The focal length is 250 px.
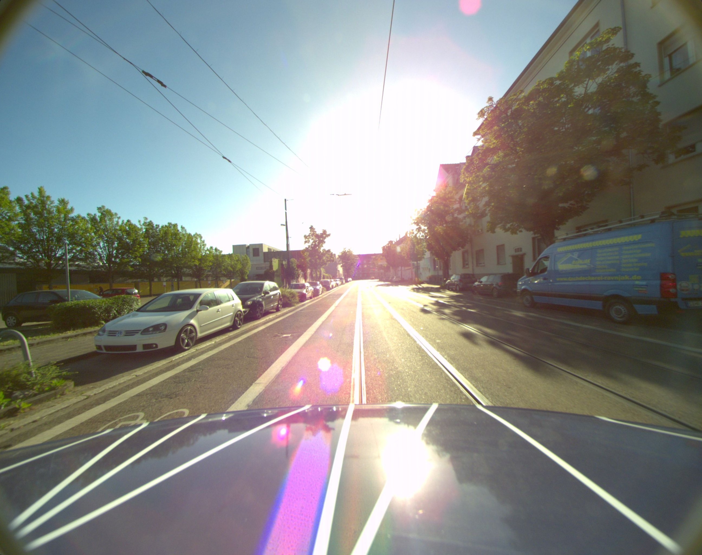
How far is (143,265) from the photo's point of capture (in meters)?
30.0

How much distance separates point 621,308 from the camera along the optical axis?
259 inches

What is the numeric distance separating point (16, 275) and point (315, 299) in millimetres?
27405

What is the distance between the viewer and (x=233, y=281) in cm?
5611

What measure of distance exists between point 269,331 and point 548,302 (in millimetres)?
10212

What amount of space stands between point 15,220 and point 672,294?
34703 mm

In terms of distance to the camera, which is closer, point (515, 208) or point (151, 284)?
point (515, 208)

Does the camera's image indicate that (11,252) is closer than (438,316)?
No

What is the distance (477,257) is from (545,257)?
16.8 m

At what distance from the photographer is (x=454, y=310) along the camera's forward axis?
1033 centimetres

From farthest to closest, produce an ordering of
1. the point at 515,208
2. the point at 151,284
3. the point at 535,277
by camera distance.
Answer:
the point at 151,284
the point at 515,208
the point at 535,277

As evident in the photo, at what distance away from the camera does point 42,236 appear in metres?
21.8

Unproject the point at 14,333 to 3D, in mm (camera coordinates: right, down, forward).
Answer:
(-11548, 1824, 8428)

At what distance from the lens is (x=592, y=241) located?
7.44 meters

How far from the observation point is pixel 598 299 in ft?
23.6

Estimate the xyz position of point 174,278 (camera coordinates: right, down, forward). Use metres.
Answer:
(-26.47, -0.28, 36.62)

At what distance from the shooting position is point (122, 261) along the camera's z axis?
25711 millimetres

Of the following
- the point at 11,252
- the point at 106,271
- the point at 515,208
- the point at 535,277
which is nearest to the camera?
the point at 535,277

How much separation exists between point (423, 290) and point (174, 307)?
20100mm

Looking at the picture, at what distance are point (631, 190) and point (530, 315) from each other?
7705 mm

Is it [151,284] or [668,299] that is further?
[151,284]

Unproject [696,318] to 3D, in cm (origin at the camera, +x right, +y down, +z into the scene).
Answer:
(754, 85, 540)

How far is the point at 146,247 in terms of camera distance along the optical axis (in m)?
28.0
